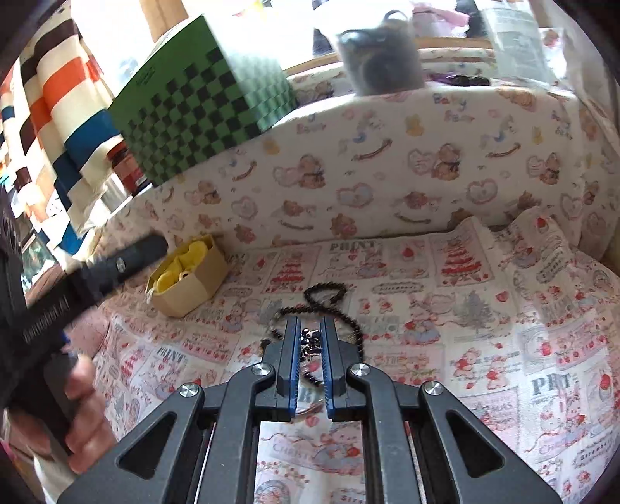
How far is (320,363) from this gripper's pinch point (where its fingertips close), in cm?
5.5

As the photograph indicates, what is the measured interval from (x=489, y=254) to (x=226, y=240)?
1.041ft

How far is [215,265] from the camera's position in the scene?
275 mm

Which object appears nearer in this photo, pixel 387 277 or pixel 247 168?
pixel 387 277

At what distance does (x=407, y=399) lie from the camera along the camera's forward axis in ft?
0.20

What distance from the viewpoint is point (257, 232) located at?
11.72 inches

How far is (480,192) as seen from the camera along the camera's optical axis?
0.605ft

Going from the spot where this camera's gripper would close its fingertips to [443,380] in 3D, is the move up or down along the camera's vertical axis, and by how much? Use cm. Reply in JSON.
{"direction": "down", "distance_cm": 4.1}

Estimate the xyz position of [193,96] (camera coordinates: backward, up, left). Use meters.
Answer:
(-0.154, 0.145, 0.102)

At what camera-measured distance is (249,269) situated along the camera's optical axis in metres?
0.29

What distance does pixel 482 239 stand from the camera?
0.576 feet

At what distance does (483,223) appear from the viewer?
0.620ft

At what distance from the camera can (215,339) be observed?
0.712 feet

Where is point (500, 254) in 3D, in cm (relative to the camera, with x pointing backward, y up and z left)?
(-15.5, 0.6, -16.2)

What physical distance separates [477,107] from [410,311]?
18.3cm

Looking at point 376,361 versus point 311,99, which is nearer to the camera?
point 376,361

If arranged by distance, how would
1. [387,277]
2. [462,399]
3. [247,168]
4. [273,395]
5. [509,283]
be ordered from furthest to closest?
[247,168]
[387,277]
[509,283]
[462,399]
[273,395]

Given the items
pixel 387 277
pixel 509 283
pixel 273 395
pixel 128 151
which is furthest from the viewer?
pixel 128 151

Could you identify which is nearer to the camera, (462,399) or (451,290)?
(462,399)

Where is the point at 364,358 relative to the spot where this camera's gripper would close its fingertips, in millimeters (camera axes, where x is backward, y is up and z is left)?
(-28, -33, -38)

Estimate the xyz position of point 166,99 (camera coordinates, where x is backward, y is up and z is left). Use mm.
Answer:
(-154, 152, 135)

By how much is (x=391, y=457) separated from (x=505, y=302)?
0.16m

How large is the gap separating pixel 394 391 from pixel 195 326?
0.24 meters

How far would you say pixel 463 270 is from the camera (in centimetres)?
17.9

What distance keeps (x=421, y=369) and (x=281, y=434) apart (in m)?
0.10

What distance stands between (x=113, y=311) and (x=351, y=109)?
1.724 feet

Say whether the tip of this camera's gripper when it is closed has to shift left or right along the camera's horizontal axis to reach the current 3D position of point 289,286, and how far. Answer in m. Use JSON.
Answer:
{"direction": "left", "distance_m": 0.022}
